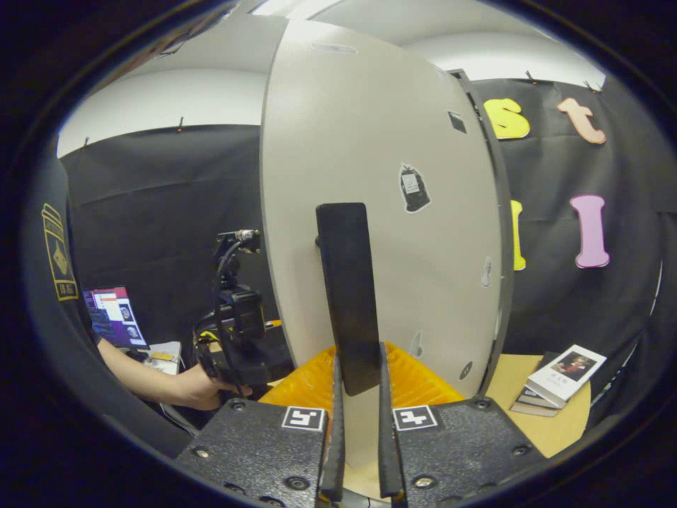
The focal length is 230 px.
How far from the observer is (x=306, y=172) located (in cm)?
14.2

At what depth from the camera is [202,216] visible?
3.335 ft

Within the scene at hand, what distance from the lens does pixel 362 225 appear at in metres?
0.126

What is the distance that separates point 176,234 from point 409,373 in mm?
1292

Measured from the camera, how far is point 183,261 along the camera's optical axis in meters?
1.006

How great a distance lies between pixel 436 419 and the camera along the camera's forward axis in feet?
0.172

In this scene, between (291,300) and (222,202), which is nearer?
(291,300)

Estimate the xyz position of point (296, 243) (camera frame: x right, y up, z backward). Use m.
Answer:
(-0.026, 0.008, -0.138)

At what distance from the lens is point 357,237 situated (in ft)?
0.413

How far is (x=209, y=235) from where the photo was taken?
1030 mm

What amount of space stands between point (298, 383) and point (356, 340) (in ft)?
0.161

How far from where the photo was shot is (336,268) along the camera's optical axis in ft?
0.403

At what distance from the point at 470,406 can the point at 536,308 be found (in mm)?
894

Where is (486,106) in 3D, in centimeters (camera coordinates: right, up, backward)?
(63.6, 76.3, -64.0)

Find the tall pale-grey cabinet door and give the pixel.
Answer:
[392, 183]

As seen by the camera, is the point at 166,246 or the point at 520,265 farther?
the point at 166,246

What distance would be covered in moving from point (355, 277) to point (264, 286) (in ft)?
3.035

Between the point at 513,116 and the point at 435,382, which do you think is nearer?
the point at 435,382
